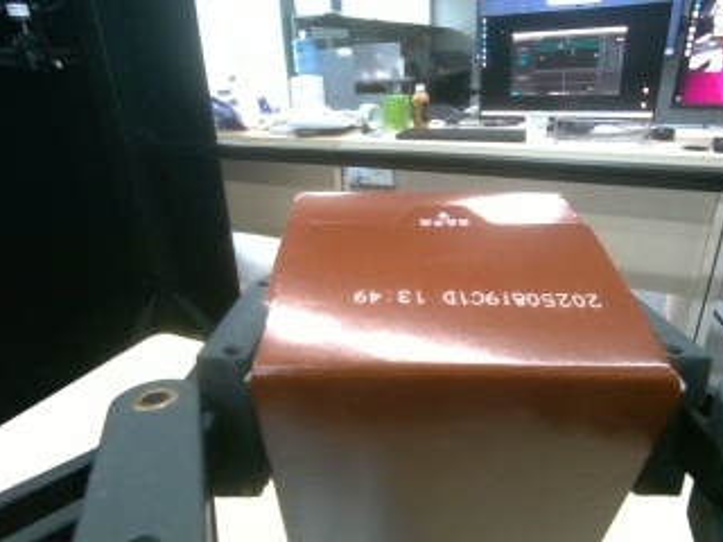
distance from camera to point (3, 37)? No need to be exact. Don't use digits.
One hundred twenty-one centimetres.
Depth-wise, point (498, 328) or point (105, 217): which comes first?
Point (498, 328).
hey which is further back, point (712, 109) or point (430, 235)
Point (712, 109).
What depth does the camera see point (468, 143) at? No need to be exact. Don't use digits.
One hundred fifty-five centimetres.
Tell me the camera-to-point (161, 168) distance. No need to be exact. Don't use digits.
One hundred forty-five centimetres.
